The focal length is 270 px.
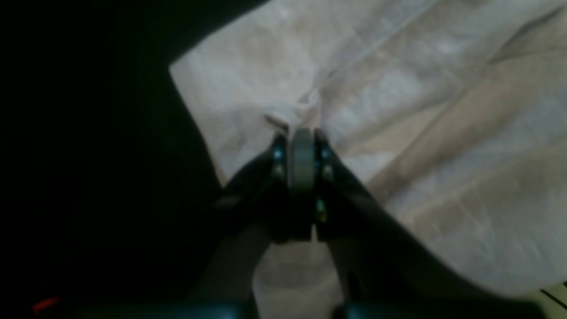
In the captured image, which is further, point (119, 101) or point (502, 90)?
point (119, 101)

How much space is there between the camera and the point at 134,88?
16.7cm

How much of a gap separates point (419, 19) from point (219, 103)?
111 mm

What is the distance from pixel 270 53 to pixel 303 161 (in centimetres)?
7.5

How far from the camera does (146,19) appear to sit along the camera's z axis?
15.7cm

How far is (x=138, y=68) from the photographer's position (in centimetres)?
16.4

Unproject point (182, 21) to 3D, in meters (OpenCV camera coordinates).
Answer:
(-0.056, -0.077, 0.151)

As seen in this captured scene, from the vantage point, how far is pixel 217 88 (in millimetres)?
151

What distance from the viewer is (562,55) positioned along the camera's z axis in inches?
4.45

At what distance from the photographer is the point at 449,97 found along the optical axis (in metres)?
0.129

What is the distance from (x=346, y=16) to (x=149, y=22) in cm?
11.2

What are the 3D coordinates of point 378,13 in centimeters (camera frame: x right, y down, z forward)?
(4.7, -7.2, 12.8)

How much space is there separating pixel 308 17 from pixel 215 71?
5.8cm

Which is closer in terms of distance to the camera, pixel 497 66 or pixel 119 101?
pixel 497 66

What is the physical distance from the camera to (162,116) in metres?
0.165

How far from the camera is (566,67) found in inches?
4.44

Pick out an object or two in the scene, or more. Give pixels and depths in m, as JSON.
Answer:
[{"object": "T-shirt", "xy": [419, 103], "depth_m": 0.131}]
